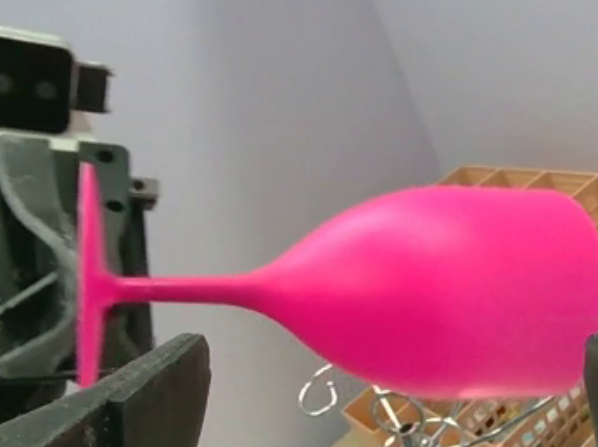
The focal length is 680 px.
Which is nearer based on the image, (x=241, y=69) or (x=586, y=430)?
(x=586, y=430)

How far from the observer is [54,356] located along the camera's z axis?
0.252 m

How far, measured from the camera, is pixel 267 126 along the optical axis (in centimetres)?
93.5

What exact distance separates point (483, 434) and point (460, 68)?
1.579ft

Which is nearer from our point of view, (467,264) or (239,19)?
(467,264)

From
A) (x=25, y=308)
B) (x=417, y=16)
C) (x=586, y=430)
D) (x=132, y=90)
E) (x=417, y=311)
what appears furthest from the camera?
(x=417, y=16)

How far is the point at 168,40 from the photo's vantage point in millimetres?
876

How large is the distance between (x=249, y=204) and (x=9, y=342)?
67.0 centimetres

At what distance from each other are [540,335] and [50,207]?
0.630ft

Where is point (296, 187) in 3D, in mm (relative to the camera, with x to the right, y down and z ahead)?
(-1, -49, 960)

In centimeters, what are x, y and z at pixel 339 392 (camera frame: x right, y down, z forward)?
(6.1, 25.2, 99.9)

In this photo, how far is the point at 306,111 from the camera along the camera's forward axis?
0.958 meters

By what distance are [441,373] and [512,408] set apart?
2.131 feet

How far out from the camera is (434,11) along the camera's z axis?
2.941 feet

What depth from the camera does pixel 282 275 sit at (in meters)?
0.220

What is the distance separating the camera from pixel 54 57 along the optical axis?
1.085ft

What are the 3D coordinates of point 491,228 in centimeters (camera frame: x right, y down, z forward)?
(6.2, 0.2, 21.4)

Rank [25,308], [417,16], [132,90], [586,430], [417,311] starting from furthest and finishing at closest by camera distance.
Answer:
1. [417,16]
2. [132,90]
3. [586,430]
4. [25,308]
5. [417,311]

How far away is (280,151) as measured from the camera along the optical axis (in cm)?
94.7

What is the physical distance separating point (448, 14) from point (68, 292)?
750 millimetres

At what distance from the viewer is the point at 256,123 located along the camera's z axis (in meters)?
0.929

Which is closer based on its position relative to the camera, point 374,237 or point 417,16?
point 374,237

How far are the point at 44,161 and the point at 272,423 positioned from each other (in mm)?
737
